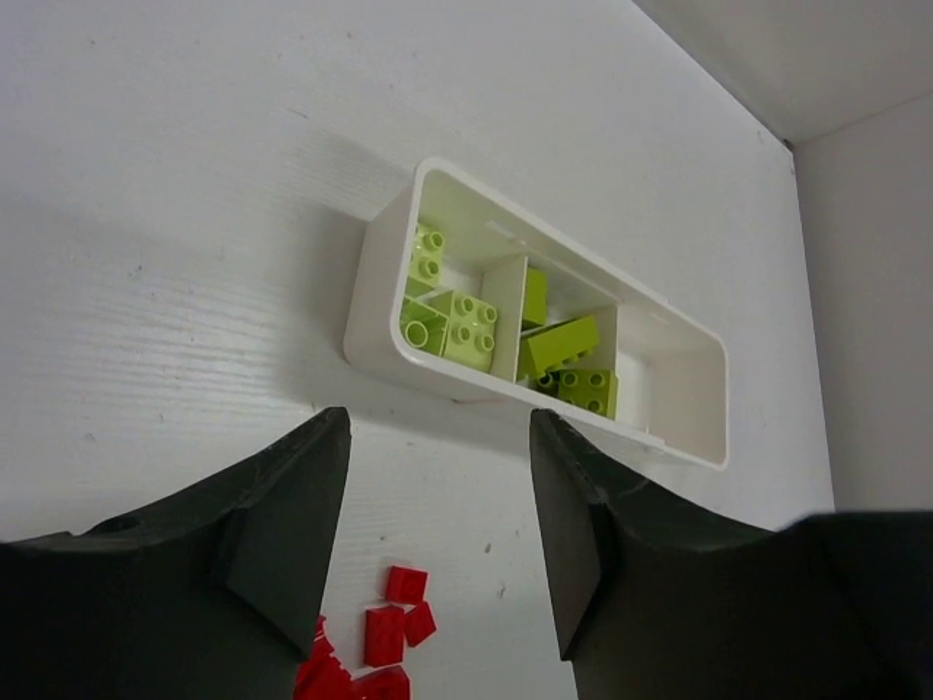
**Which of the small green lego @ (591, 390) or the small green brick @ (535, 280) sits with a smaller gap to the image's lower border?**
the small green lego

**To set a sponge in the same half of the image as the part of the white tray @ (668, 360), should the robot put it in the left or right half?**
right

